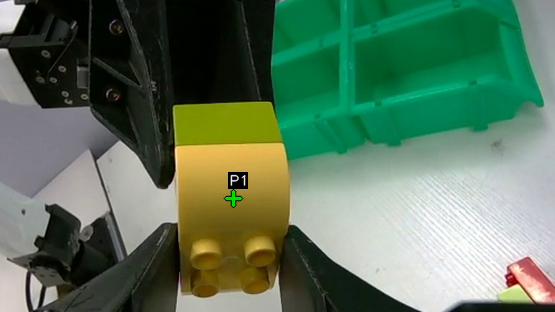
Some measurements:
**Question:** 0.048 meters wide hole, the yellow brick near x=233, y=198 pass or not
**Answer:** yes

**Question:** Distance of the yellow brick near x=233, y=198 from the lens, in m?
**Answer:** 0.122 meters

